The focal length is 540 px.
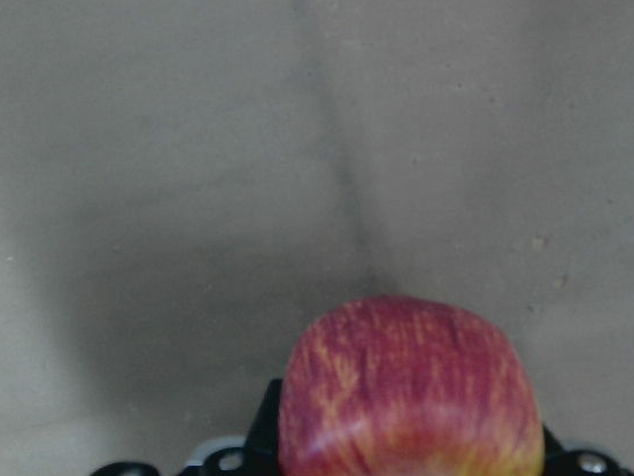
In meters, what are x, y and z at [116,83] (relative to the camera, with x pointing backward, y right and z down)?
(-0.148, -0.054, -0.042)

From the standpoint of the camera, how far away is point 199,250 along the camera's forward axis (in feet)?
0.532

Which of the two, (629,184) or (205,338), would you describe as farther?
(205,338)

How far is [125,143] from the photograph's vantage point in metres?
0.153

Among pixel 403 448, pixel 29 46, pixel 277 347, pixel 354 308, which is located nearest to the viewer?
pixel 403 448

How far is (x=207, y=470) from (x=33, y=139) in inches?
4.14

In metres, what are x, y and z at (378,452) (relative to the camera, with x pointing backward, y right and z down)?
(-0.100, 0.011, 0.040)

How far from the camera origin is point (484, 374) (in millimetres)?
105

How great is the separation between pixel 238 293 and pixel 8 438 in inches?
3.80

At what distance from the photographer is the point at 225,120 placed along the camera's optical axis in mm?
150

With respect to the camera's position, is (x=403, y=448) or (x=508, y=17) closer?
(x=403, y=448)

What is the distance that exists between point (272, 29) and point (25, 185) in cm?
8.4

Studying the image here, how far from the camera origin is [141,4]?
0.142 m

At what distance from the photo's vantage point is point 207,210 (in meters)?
0.158

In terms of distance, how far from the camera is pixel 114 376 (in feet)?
0.582

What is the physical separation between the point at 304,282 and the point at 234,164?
0.133ft

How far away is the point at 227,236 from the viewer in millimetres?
160

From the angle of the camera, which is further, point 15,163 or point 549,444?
point 15,163

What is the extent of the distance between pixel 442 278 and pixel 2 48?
138 millimetres

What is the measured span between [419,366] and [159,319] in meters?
0.095

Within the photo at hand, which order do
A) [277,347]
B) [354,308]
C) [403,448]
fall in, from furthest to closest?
1. [277,347]
2. [354,308]
3. [403,448]

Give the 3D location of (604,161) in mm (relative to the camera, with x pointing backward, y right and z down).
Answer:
(-148, 81, -22)

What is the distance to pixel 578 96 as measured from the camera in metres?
0.142
